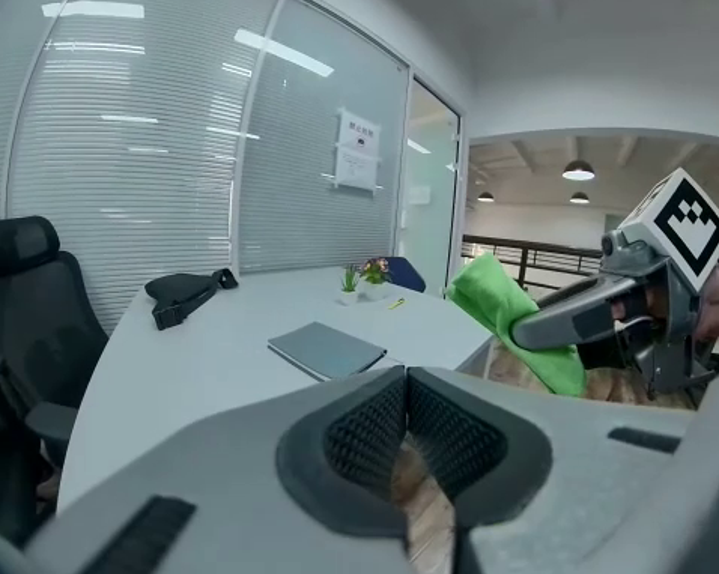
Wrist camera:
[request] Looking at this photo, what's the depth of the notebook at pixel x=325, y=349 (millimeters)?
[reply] 471 millimetres
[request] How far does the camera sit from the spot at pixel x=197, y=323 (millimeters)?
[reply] 556 millimetres
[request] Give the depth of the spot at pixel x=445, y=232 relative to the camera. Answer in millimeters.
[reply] 2185 millimetres
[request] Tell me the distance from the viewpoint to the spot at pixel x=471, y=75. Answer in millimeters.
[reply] 1780 millimetres
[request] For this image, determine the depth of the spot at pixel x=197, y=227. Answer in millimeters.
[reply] 889 millimetres
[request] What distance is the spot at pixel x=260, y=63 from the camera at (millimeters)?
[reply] 773 millimetres
